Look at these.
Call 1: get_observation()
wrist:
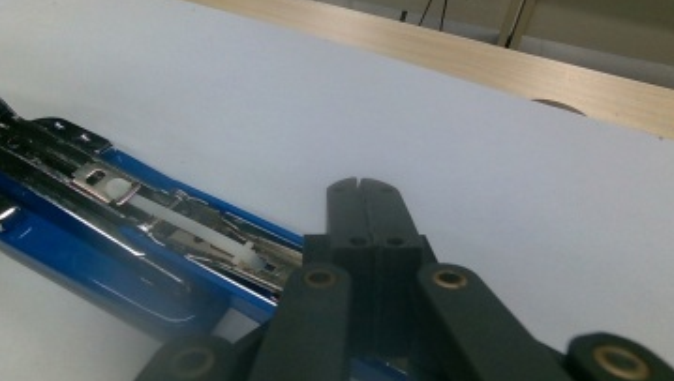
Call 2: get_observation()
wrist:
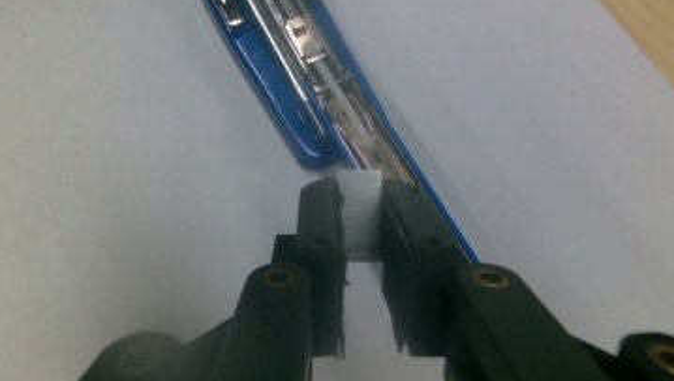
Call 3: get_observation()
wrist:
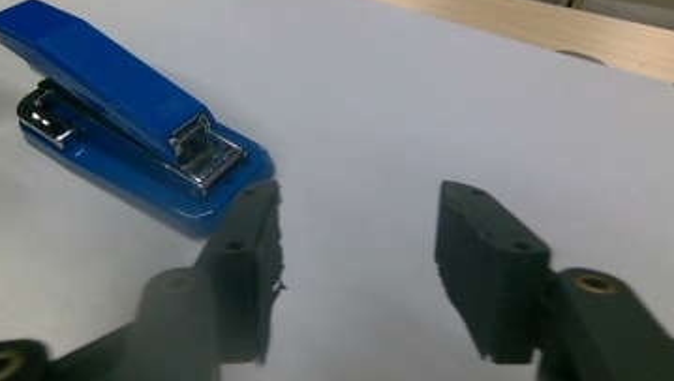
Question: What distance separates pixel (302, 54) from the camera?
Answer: 9.5 inches.

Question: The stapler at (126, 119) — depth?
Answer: 6.0 inches.

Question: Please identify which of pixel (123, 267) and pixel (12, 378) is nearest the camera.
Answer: It's pixel (12, 378).

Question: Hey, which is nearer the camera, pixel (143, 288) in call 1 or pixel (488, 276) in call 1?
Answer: Pixel (143, 288) in call 1 is closest.

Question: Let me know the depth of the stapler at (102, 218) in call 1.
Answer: Roughly 5.3 inches from the viewpoint.

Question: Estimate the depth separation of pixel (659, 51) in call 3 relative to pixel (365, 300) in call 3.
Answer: 5.1 inches behind.

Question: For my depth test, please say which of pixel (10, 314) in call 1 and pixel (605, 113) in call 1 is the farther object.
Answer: It would be pixel (605, 113) in call 1.

